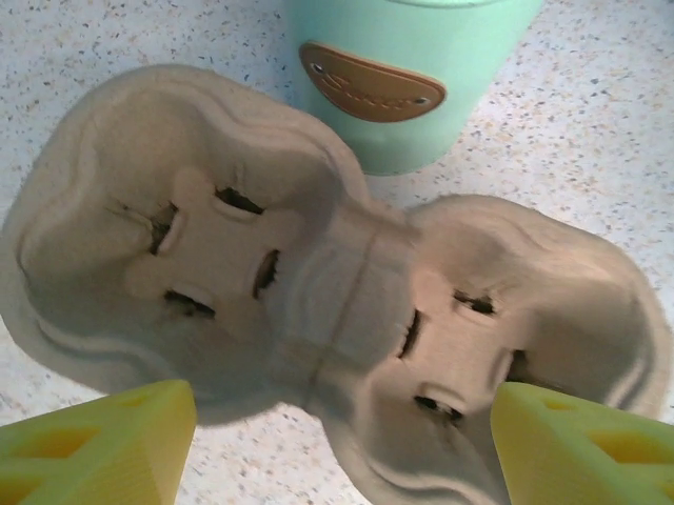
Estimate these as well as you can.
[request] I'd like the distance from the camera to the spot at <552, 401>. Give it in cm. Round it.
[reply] roughly 8 cm
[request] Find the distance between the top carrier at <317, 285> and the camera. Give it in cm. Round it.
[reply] roughly 13 cm
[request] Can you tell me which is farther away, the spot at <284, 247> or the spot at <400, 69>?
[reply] the spot at <284, 247>
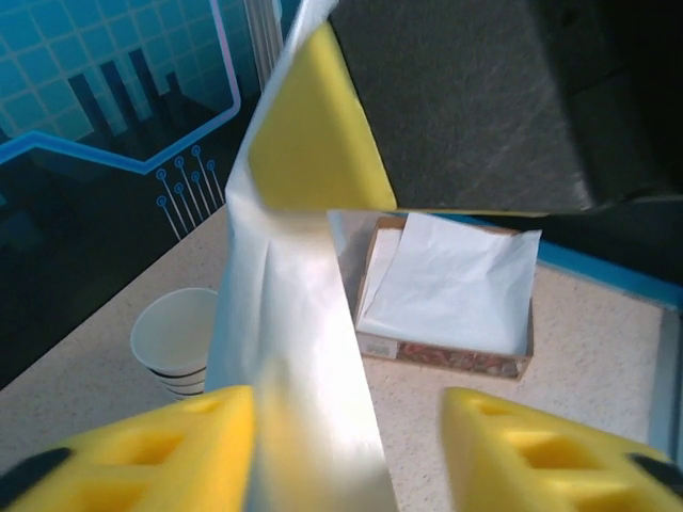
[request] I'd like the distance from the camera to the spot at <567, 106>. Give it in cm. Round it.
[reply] roughly 7 cm
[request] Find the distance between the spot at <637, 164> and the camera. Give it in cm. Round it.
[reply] roughly 7 cm
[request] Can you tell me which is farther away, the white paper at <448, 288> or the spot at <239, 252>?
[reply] the white paper at <448, 288>
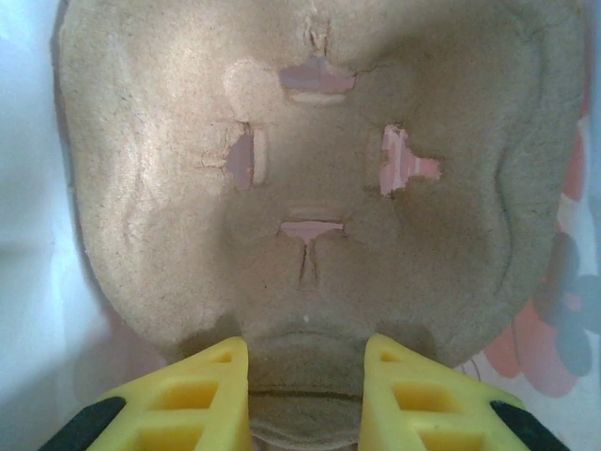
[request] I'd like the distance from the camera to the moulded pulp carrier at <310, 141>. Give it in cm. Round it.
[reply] roughly 11 cm
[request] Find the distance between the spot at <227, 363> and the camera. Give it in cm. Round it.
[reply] roughly 8 cm
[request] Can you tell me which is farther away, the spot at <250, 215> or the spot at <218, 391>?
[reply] the spot at <250, 215>
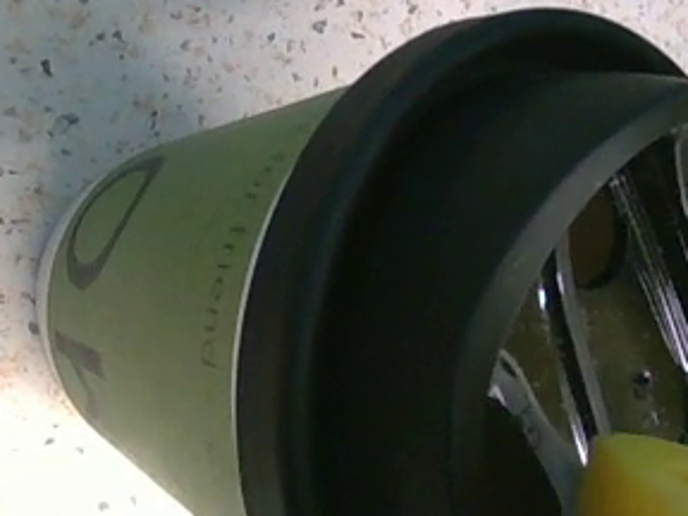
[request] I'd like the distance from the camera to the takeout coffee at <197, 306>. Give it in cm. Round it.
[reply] roughly 11 cm
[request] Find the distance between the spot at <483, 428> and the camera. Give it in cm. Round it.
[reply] roughly 9 cm
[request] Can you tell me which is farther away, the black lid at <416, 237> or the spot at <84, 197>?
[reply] the spot at <84, 197>
